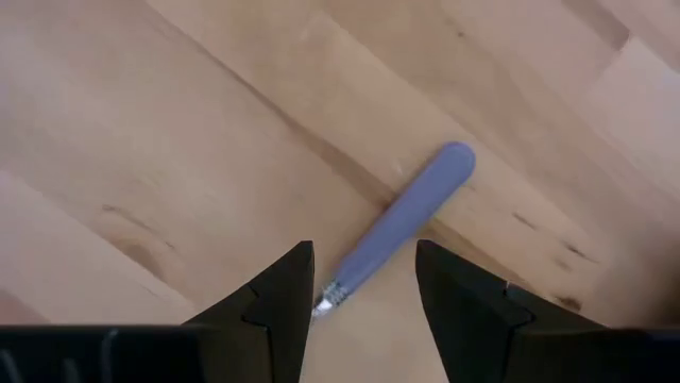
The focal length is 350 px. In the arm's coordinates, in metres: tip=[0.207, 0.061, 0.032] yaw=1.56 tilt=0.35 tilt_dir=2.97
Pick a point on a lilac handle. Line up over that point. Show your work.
Lilac handle: pixel (409, 218)
Spot straight below the gripper: (351, 229)
Gap right in the image: about 0.028 m
Gap up in the image: about 0.005 m
Image right, in the arm's axes = (cos(yaw), sin(yaw)) = (cos(1.56), sin(1.56)) = (0.011, 1.000)
Image up, in the arm's axes = (-sin(yaw), cos(yaw)) = (-1.000, 0.011)
Move = gap right * image right + gap up * image up = 0.028 * (0.011, 1.000) + 0.005 * (-1.000, 0.011) = (-0.005, 0.028) m
Goal = tip + move = (0.207, 0.061) + (-0.005, 0.028) = (0.202, 0.089) m
Length of the move = sqrt((-0.005)^2 + 0.028^2) = 0.028 m
Lined up to begin with (within 0.02 m)? 0.028 >= 0.02, so no
